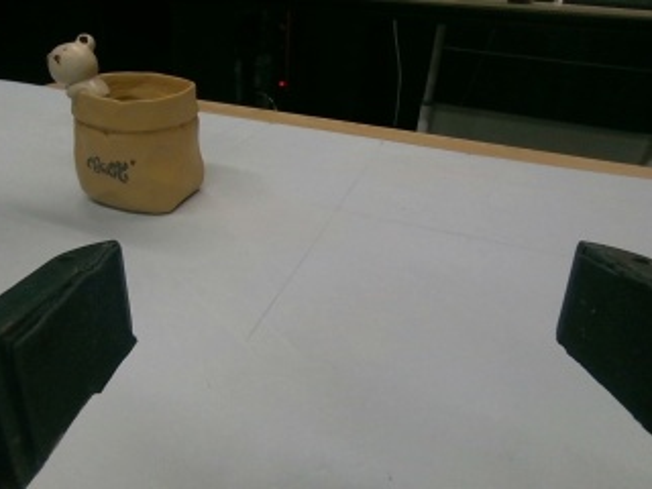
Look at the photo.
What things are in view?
A tan sack-shaped pot with a small animal figure on its rim, a white tabletop with a wooden edge, two dark gripper fingers, and a dark background with a small red light.
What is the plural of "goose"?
Geese
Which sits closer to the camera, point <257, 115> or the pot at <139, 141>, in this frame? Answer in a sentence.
Looking at point <257, 115> and the pot at <139, 141>, the camera sits closer to the pot at <139, 141>.
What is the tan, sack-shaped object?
Pot
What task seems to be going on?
The open gripper is over the table, perhaps about to reach for something, but the exact task isn't clear.
